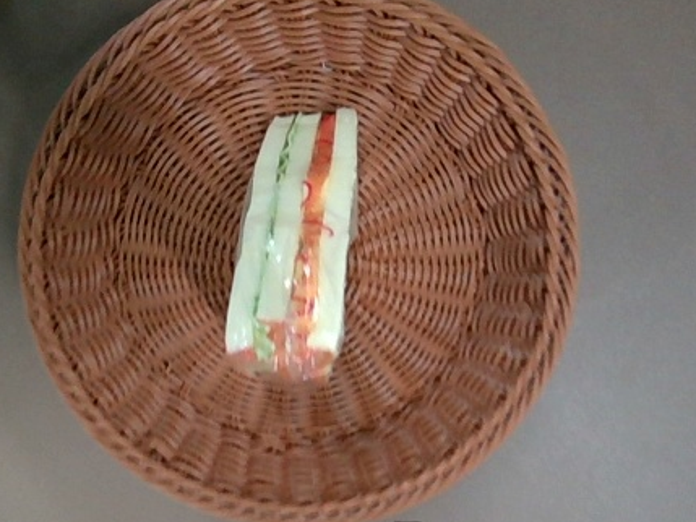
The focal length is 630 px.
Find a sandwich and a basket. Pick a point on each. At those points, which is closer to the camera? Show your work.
Sandwich: pixel (296, 247), depth ~ 30.2 cm
Basket: pixel (122, 132), depth ~ 34.9 cm
Comparison: 30.2 < 34.9
Answer: sandwich
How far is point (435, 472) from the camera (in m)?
0.355
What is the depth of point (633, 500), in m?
0.400
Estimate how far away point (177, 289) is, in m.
0.388
